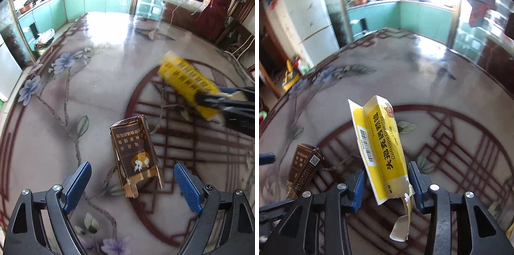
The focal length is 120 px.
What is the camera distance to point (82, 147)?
0.147m

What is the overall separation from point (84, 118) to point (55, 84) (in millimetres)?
95

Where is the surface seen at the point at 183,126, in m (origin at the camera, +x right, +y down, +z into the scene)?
(0.085, -0.002, 0.171)

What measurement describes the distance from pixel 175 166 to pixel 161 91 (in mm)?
127

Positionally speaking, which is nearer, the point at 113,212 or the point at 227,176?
the point at 113,212

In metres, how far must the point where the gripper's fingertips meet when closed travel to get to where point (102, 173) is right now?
0.043

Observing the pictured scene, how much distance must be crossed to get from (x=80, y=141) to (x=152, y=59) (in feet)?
0.664

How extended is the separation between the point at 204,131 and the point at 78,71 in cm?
24.2

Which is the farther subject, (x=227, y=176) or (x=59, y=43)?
(x=59, y=43)

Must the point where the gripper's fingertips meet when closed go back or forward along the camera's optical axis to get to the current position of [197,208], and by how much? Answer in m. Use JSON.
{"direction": "back", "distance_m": 0.073}

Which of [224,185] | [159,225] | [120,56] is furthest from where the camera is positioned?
[120,56]

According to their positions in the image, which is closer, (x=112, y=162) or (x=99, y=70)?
(x=112, y=162)

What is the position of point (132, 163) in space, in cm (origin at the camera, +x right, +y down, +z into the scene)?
(0.6, 4.1, 13.2)

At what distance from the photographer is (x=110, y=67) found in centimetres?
19.4

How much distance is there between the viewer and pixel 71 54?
0.658ft

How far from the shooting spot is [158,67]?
206 millimetres

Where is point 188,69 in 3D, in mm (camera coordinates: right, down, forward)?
(93, -90, 153)

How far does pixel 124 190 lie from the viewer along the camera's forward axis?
13.5 centimetres

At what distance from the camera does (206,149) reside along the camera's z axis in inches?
6.41

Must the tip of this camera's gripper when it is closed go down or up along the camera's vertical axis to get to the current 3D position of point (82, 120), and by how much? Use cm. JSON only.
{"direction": "up", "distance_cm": 4.6}

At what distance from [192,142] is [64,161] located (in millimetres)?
185

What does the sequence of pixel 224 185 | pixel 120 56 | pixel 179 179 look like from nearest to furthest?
pixel 179 179 < pixel 224 185 < pixel 120 56

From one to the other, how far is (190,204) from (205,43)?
19.83 inches

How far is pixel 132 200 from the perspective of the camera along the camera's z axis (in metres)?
0.132

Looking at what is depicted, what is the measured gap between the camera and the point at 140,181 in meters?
0.141

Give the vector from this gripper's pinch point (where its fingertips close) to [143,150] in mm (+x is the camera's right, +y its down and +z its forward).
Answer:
(14, -10, 8)

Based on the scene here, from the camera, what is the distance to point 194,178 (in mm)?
81
